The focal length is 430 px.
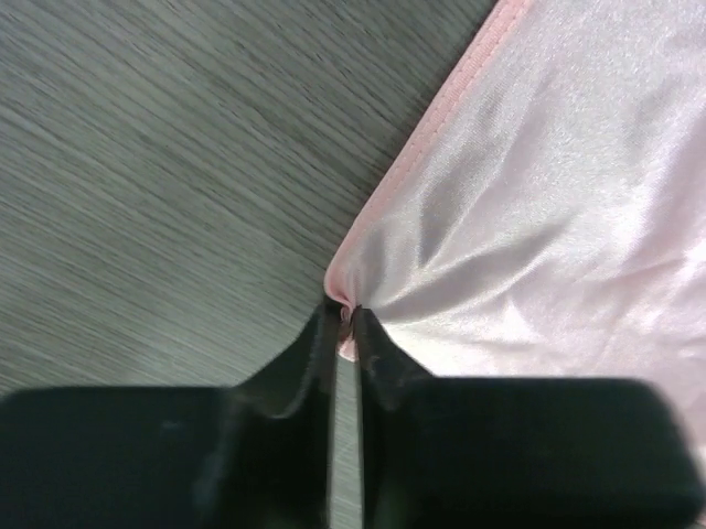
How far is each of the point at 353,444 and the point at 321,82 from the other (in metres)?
0.146

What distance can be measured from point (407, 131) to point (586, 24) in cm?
5.1

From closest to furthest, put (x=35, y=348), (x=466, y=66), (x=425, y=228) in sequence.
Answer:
(x=466, y=66)
(x=425, y=228)
(x=35, y=348)

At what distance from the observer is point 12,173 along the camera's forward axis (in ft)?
0.410

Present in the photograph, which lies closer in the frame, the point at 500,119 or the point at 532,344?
the point at 500,119

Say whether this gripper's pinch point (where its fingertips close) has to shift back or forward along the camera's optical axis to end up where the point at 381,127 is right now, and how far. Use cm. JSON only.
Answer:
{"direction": "back", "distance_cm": 3.0}

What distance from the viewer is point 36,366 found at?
6.39 inches

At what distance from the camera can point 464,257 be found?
13.9 cm

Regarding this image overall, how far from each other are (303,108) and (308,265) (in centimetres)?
4.9

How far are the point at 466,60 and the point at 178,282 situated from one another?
0.363 feet

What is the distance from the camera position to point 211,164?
0.408 feet

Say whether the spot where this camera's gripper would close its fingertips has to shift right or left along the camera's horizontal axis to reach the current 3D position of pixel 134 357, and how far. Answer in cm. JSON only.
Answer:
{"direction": "left", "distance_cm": 7.9}

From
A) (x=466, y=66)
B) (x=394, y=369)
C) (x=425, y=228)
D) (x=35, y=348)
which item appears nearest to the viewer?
(x=394, y=369)

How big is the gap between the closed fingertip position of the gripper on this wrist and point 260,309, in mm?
29

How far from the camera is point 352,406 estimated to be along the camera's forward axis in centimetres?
17.4

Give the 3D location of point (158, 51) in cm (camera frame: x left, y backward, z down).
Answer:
(5.0, -10.9, -5.5)

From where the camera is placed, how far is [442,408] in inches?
1.29

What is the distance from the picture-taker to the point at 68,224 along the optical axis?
133 millimetres

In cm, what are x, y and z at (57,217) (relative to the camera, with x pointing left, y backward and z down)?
(9.1, -13.2, -1.5)

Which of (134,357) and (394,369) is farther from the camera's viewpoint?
(134,357)

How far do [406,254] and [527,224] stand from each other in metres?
0.039

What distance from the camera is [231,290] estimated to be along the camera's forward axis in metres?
0.146

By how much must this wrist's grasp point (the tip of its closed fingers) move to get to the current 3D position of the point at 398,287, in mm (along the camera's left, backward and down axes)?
(-18, 6, -12)

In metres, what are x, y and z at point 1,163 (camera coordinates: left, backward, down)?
(0.102, -0.124, -0.030)

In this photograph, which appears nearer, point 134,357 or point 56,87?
point 56,87

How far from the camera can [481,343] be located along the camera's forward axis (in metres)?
0.162
